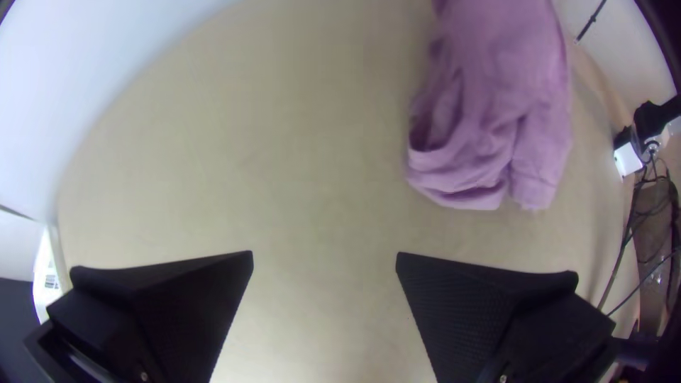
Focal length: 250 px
How far from the camera would you say the spot at (406, 179) is? Give it in centimeters. Return JSON.
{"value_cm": 21.4}
If you measured from the camera, would the spot at (235, 301) or the spot at (378, 158) be closer? Return JSON.
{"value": "spot at (235, 301)"}
What's the range from the camera to the spot at (136, 205)? Give it in centimeters. Return JSON.
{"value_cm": 24.2}
dist the spot at (378, 158) to the spot at (160, 154)? Give it in centimeters. Return JSON.
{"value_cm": 25.6}
Tell me the distance from the viewpoint to the spot at (263, 260). Give it in centimeters. Return JSON.
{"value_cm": 21.1}
Is distance camera to the spot at (160, 154) smaller than 43 centimeters? Return JSON.
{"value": true}
what depth is the spot at (431, 28) at
Give it in centimeters. Return JSON.
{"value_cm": 25.4}
